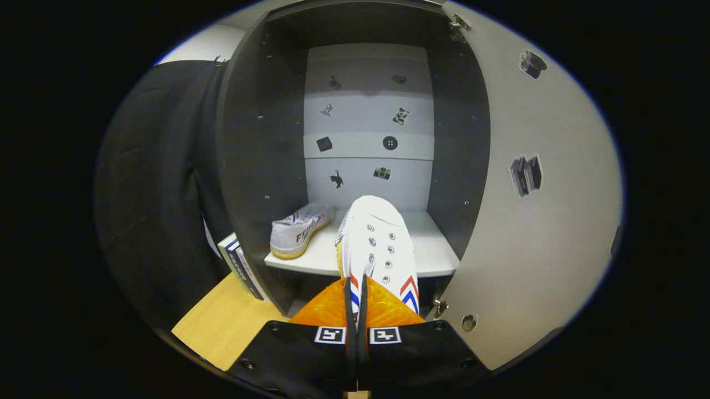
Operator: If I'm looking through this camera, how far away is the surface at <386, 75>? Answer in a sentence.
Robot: Relative to the camera, the surface at <386, 75> sits at a depth of 0.340 m.
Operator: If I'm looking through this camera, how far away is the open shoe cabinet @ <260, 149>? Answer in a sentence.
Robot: Relative to the camera, the open shoe cabinet @ <260, 149> sits at a depth of 0.257 m.
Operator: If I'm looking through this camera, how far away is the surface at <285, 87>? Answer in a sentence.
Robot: Relative to the camera, the surface at <285, 87> sits at a depth of 0.282 m.
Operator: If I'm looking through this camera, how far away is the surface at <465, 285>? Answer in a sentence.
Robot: Relative to the camera, the surface at <465, 285> sits at a depth of 0.204 m.
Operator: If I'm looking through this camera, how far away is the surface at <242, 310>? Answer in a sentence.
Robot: Relative to the camera, the surface at <242, 310> sits at a depth of 0.381 m.
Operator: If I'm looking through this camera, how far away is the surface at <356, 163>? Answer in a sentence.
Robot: Relative to the camera, the surface at <356, 163> sits at a depth of 0.445 m.
